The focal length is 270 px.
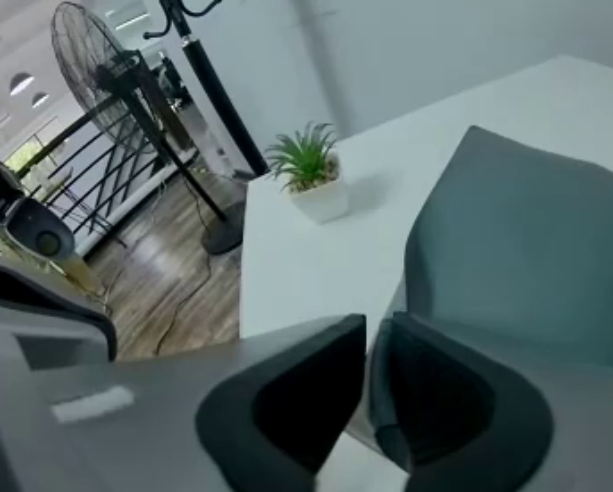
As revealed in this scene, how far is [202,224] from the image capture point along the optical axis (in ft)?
6.469

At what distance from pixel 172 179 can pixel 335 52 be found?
102.77 inches

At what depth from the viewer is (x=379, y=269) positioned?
0.674 feet

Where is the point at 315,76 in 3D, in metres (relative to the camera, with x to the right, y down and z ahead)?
(0.008, -0.586, 0.832)

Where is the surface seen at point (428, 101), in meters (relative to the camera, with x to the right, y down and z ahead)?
(0.327, -0.395, 0.619)

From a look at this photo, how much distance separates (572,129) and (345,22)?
0.683 m

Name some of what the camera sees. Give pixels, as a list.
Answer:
- fan [102, 52]

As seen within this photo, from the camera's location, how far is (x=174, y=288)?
5.466 ft

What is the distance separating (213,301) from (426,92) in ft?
4.452

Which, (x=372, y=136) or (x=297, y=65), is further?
(x=297, y=65)

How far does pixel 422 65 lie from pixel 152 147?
3.074 meters

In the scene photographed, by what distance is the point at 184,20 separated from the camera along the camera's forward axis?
52.1cm

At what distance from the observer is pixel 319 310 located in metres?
0.210

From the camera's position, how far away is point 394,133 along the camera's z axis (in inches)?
12.35

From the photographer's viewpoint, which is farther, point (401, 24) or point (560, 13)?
point (401, 24)

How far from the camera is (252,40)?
34.69 inches

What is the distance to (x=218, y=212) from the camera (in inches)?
64.83

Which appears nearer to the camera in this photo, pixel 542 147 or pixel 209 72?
pixel 542 147
